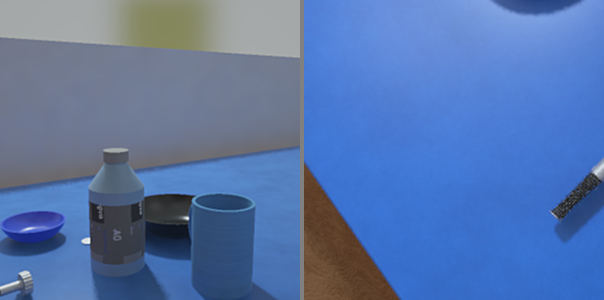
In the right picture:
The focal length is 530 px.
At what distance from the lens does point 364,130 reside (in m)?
0.368

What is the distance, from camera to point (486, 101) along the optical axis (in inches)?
13.69

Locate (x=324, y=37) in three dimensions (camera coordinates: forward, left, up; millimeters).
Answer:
(390, 95, 81)

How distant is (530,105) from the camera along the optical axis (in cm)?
34.0

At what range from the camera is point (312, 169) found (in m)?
0.374

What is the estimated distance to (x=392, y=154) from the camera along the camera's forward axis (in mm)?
359

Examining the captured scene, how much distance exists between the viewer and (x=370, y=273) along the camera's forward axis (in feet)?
3.090

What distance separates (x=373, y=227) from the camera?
0.354 m

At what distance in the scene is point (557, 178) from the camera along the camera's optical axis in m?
0.327

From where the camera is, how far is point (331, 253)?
86.9cm
